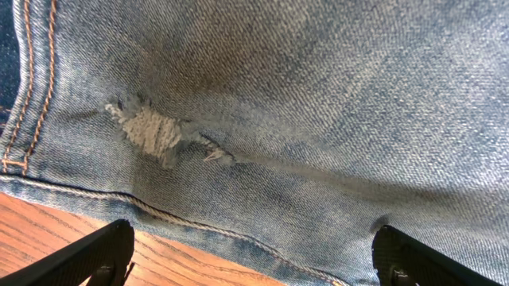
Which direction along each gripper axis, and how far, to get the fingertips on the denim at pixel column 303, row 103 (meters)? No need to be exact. Right 0.02 m; up 0.05 m; forward 0.00 m
